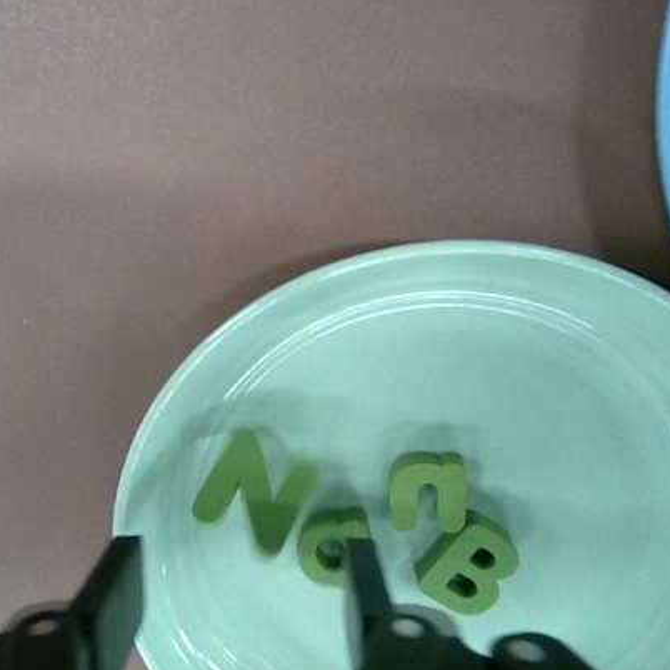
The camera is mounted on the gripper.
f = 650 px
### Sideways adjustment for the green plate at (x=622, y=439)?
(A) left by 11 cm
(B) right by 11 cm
(B) right by 11 cm

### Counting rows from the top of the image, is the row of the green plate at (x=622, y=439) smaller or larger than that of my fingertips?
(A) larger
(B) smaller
(B) smaller

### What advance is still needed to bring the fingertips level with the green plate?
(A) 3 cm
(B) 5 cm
(A) 3 cm

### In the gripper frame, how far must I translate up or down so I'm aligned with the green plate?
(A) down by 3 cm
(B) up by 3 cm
(B) up by 3 cm

